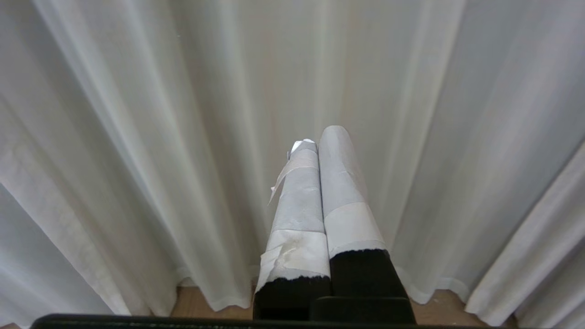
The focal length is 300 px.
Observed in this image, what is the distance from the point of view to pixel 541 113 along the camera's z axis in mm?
655

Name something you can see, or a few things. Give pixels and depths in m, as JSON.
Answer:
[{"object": "curtain hem", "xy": [224, 303], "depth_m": 1.145}]

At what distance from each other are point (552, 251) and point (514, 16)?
25.17 inches

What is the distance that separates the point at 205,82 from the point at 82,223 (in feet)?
1.747

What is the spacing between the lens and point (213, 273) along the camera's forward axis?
99.9 centimetres

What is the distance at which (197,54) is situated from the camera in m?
0.591

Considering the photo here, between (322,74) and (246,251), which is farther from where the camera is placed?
(246,251)

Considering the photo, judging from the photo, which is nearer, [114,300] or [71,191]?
[71,191]

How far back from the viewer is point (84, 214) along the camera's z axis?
778 mm

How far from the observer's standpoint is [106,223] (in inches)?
32.53

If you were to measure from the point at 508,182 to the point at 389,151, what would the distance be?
0.358m

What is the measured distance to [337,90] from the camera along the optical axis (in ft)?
2.001

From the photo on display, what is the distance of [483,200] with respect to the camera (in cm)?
80.9

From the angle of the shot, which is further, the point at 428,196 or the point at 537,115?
the point at 428,196

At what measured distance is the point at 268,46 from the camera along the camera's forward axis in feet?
1.863

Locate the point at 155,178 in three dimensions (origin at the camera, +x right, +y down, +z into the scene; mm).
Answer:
(-351, 34, 734)

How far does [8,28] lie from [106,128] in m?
0.254

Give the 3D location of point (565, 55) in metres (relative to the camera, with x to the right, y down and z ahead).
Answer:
(0.532, -0.216, 0.572)
